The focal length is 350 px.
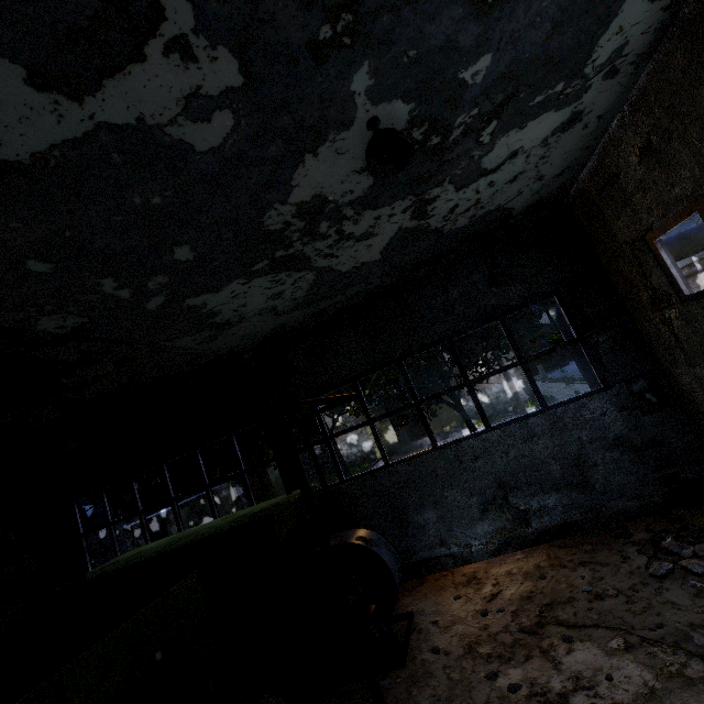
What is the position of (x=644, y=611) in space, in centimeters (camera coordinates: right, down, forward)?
(420, 373, 506)

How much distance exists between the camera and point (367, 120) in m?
3.75

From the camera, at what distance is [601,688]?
4238mm

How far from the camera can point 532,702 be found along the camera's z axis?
4.39 meters

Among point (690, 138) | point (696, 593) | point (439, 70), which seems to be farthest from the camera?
point (696, 593)

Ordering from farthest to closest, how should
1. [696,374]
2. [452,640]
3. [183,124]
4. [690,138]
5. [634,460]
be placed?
1. [634,460]
2. [696,374]
3. [452,640]
4. [690,138]
5. [183,124]

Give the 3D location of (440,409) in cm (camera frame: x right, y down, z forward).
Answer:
(765, 499, 3041)

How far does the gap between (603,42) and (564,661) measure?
7741 mm

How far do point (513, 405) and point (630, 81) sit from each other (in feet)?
88.5

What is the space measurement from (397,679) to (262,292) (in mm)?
6911

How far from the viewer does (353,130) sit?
3820 mm

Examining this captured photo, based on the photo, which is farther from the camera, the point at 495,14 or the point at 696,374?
the point at 696,374

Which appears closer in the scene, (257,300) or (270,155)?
(270,155)

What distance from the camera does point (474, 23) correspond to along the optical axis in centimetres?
318

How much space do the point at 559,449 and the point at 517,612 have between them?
3.39 meters

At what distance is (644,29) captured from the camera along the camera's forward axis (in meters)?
4.03

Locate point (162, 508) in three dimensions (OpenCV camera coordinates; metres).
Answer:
(-10.74, 8.87, 19.92)

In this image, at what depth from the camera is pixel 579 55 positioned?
4035 mm

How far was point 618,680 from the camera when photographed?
13.9 ft

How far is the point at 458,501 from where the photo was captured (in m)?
8.32

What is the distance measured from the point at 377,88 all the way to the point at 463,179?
269cm

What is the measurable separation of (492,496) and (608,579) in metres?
2.48

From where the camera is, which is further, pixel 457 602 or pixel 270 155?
pixel 457 602
